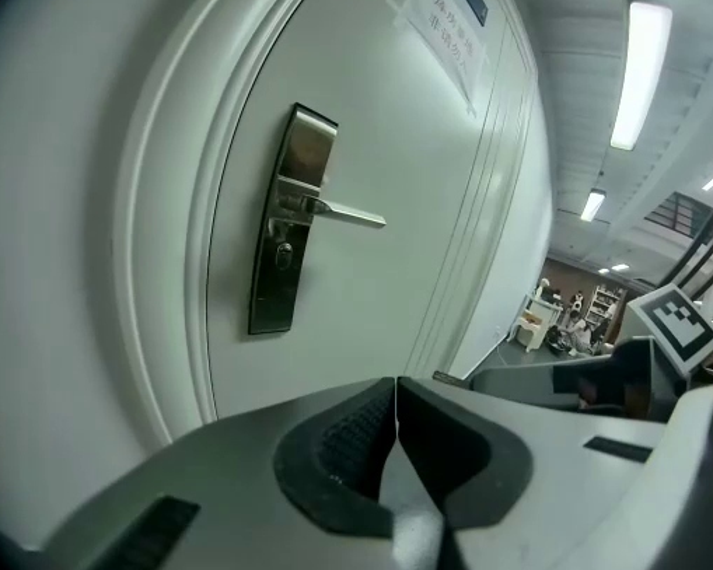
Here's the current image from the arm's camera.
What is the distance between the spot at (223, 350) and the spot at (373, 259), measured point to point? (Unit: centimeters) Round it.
Approx. 31 cm
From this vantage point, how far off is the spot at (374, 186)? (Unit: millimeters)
Approx. 356 mm
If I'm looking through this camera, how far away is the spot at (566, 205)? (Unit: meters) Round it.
Approx. 2.52 m
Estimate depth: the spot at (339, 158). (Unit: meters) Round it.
Approx. 0.30 m
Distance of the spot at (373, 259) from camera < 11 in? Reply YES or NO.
NO
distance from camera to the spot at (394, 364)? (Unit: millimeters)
Approx. 634 mm
